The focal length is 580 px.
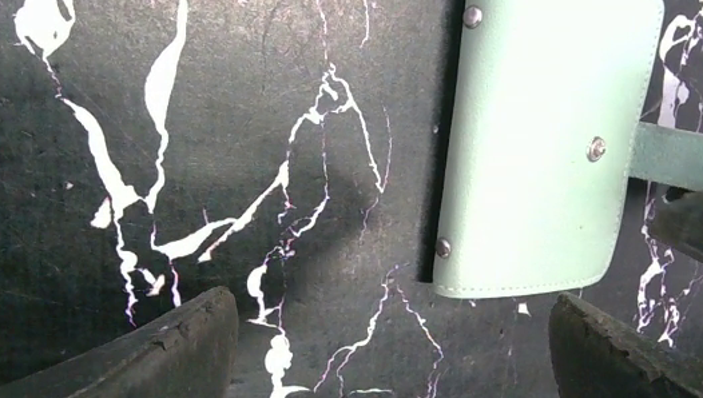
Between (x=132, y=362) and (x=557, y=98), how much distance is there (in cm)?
14.6

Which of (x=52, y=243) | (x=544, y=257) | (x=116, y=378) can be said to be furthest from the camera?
(x=544, y=257)

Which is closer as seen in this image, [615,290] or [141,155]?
[141,155]

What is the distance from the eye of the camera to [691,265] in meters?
0.258

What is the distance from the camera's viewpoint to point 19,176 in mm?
143

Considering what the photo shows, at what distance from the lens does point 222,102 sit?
158 mm

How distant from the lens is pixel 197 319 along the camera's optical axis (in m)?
0.122

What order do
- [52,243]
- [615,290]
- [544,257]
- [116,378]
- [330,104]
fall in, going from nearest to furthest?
[116,378] → [52,243] → [330,104] → [544,257] → [615,290]

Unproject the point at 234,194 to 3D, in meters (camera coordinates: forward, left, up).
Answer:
(0.164, 0.032, 0.001)

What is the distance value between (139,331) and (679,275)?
0.241 m

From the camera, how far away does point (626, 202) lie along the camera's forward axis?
230 mm

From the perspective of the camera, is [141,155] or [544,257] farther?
[544,257]

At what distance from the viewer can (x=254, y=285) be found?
17.2 centimetres

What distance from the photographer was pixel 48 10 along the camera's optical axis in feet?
0.457

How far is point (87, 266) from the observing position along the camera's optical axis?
0.501ft

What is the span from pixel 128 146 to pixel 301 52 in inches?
2.04

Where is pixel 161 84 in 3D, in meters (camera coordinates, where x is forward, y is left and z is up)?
(0.152, 0.047, 0.028)

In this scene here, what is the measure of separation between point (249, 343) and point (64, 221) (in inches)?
2.41

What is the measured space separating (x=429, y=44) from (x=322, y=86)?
37mm

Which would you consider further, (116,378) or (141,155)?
(141,155)

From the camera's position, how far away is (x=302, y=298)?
179mm

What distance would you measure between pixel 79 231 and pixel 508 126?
12.5cm

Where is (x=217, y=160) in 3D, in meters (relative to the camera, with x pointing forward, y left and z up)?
(0.161, 0.036, 0.010)
